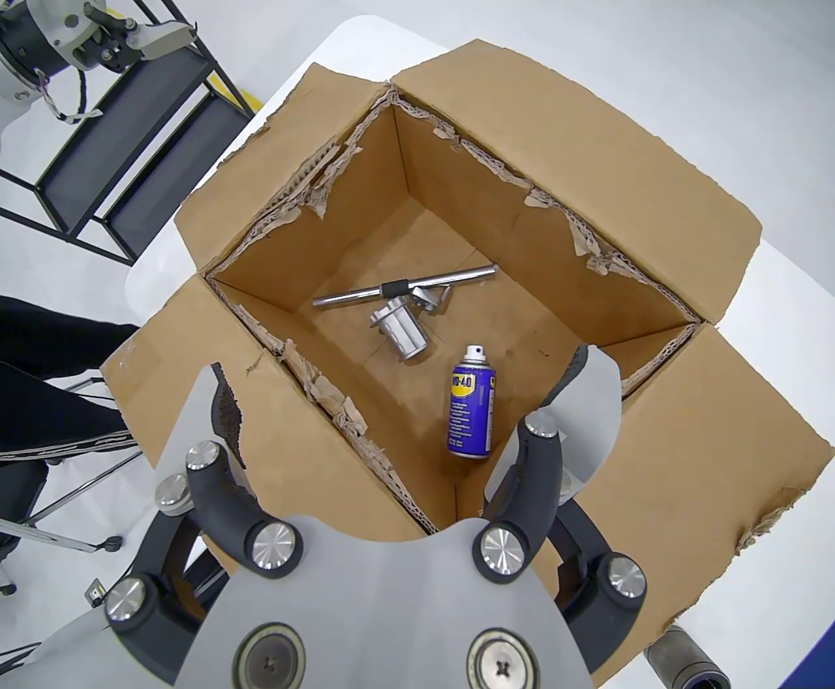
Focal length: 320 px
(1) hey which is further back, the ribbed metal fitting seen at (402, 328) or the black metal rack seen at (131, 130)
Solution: My answer is the black metal rack.
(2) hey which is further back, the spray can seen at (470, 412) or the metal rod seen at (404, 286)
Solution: My answer is the metal rod.
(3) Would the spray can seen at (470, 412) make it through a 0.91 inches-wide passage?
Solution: No.
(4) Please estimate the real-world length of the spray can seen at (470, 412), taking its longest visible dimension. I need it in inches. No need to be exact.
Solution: That's around 5 inches.
